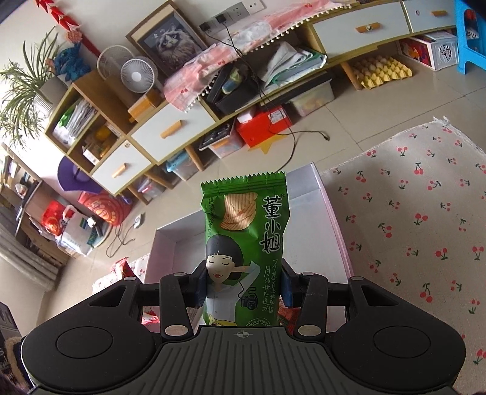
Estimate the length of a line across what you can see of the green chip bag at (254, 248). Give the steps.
True span: about 4.1 cm
Opposite edges: (205, 250), (282, 248)
Span in pixels = sqrt((282 - 205)^2 + (250 - 248)^2) = 77 px
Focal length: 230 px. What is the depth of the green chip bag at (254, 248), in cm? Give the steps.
Distance from the camera = focal length * true span / span in pixels = 230 * 4.1 / 77 = 12.2 cm
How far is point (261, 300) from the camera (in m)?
0.110
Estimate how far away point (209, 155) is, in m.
1.157
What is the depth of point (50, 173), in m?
1.300
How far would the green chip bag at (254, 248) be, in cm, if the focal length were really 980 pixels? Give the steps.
Distance from the camera = focal length * true span / span in pixels = 980 * 4.1 / 77 = 52.2 cm
